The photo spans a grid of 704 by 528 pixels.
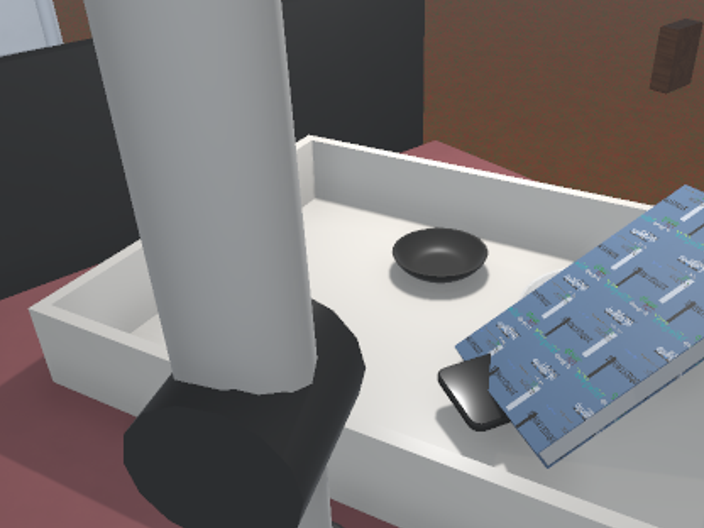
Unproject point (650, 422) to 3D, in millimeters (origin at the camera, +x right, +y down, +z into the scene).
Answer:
(231, 122, 584)

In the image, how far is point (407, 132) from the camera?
3.602ft

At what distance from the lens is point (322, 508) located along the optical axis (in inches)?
15.36

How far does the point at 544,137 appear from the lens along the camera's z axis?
8.711 feet

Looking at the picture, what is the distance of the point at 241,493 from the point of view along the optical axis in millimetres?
333

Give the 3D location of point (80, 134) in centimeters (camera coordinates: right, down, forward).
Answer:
(-27.1, -12.9, 80.6)

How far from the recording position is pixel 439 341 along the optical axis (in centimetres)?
68.5

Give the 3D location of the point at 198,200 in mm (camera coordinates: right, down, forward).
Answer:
(-54, -22, 279)

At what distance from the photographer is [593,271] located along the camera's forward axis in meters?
0.63

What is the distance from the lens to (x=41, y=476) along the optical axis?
22.48 inches

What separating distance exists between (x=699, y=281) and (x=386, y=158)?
1.306ft

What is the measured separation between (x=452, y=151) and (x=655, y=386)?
592mm

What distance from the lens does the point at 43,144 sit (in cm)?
78.6

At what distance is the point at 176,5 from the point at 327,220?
2.108 feet

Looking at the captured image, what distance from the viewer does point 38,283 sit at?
836mm
